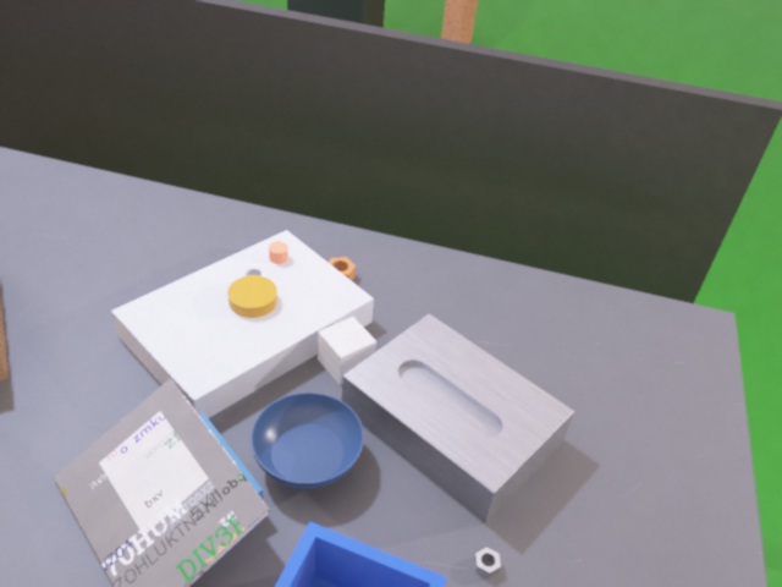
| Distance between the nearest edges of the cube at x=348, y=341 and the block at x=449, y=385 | 0.010 metres |
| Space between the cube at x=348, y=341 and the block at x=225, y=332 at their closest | 0.006 metres |
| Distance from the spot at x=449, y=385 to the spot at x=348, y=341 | 0.091 metres |
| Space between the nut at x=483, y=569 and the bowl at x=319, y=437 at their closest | 0.105 metres |
